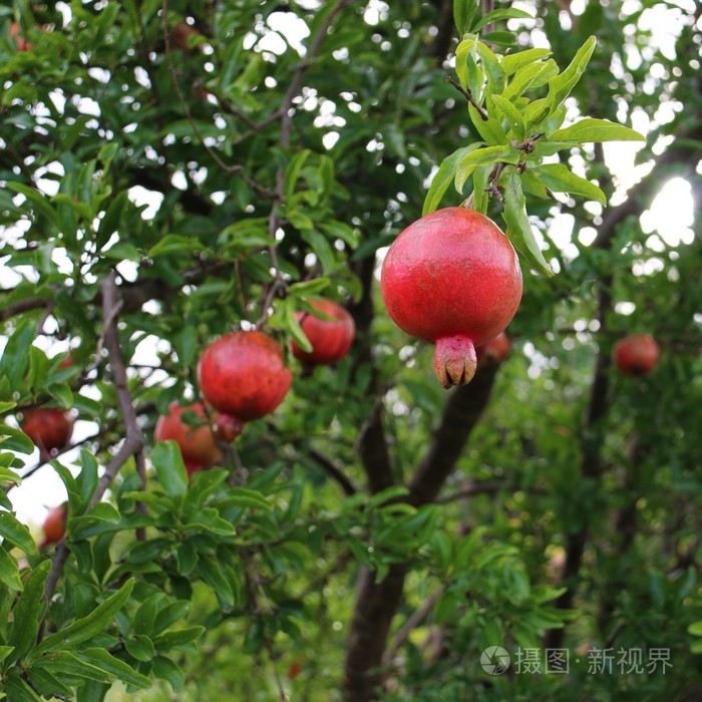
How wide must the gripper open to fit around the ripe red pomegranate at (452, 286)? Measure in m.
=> 0.082
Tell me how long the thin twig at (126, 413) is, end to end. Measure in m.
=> 0.289
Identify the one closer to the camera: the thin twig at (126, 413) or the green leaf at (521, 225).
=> green leaf
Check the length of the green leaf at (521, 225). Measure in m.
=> 0.063
